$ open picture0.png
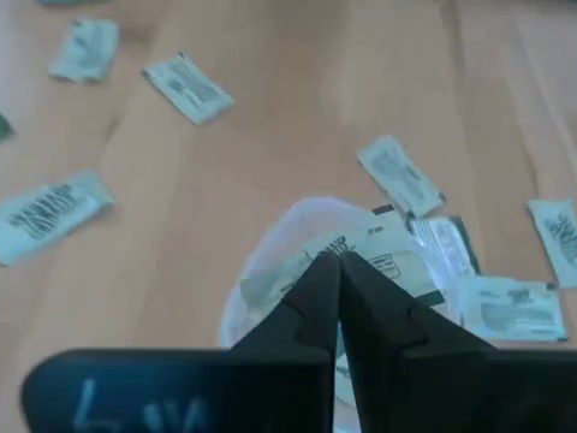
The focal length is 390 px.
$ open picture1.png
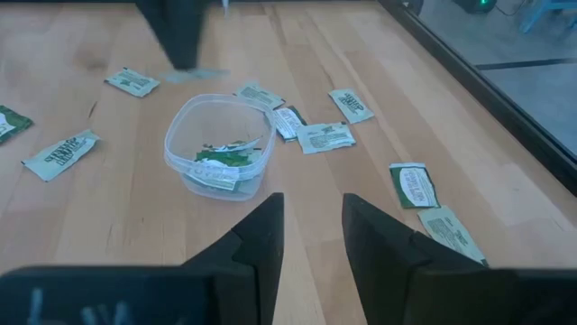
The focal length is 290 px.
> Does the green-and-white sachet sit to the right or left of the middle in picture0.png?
left
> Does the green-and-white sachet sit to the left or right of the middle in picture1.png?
right
